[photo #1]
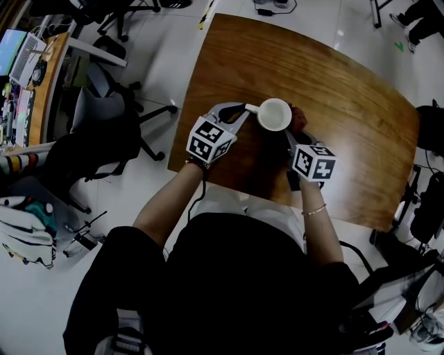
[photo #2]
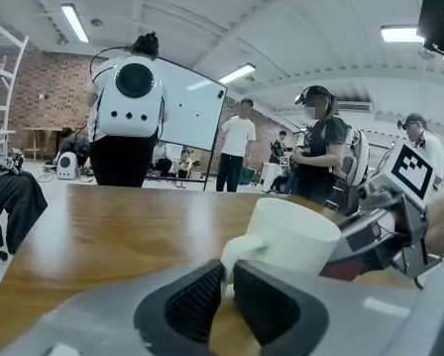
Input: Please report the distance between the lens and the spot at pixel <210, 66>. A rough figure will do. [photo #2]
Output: Roughly 11 ft from the viewpoint.
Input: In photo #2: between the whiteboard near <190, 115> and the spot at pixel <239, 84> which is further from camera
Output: The spot at pixel <239, 84> is farther.
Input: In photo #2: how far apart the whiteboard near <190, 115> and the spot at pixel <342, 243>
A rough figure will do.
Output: Just about 6 ft.
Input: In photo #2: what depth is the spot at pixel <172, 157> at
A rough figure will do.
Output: That's 10 ft.
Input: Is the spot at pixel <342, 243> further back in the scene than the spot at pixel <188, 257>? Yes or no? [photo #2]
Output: no
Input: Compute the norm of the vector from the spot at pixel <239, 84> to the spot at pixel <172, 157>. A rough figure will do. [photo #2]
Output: Around 10 ft, point to point.
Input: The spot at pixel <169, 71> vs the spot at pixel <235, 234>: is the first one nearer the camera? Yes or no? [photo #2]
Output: no
